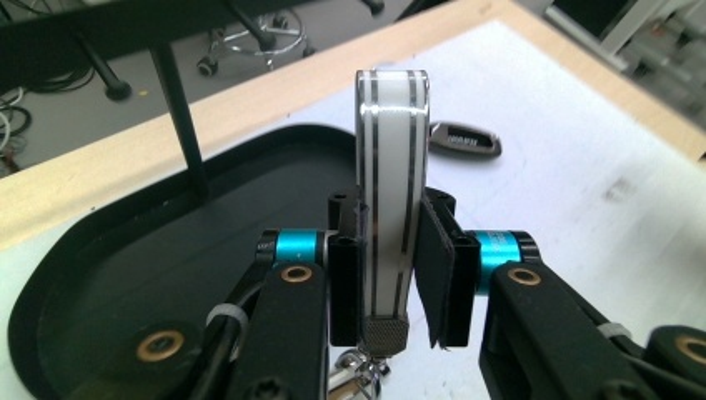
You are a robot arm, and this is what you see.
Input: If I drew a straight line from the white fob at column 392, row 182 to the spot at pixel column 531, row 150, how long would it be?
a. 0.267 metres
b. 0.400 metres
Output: b.
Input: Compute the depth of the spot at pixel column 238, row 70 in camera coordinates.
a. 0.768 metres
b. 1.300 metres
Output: b.
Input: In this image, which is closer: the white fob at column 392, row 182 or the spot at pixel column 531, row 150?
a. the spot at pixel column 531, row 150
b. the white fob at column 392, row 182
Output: b.
